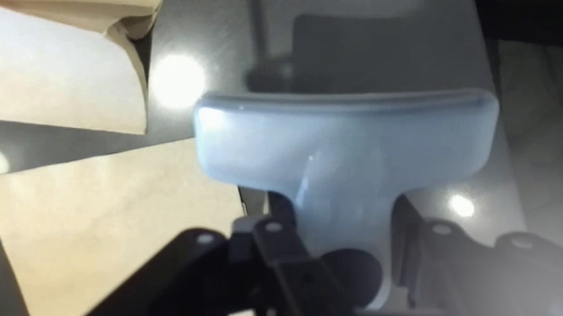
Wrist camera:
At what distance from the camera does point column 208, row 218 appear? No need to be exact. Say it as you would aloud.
two hundred ninety-seven millimetres
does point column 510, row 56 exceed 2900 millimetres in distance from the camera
no
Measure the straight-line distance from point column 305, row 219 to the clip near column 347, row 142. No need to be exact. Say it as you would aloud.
twenty-seven millimetres
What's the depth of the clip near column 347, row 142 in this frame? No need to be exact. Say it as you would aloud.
one hundred thirty-six millimetres
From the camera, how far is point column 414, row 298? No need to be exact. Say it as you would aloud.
one hundred thirty-nine millimetres
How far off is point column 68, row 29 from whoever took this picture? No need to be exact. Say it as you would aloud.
two hundred nineteen millimetres
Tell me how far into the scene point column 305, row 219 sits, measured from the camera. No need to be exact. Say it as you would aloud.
one hundred forty-three millimetres
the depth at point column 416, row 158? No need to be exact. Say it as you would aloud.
one hundred forty-one millimetres
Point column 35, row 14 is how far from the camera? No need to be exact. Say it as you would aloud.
two hundred twenty-one millimetres
